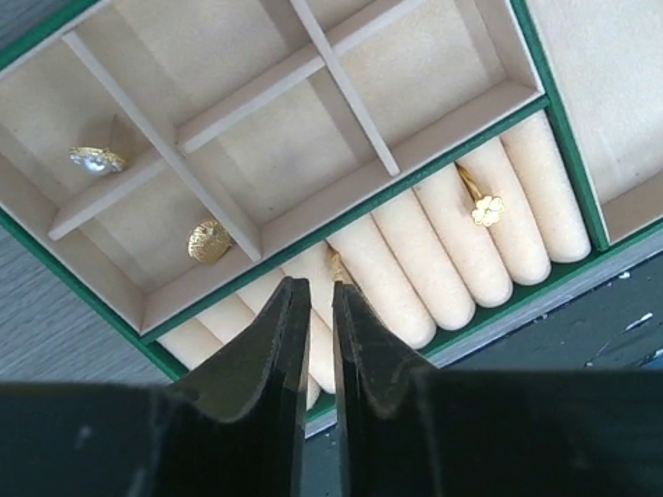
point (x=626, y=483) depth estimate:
1.1 inches
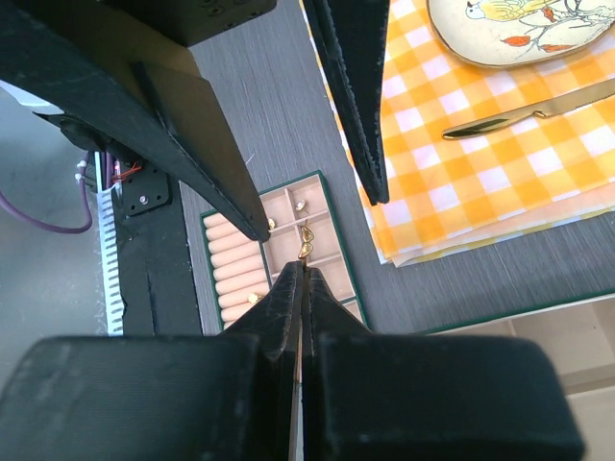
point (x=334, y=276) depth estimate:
15.9 inches
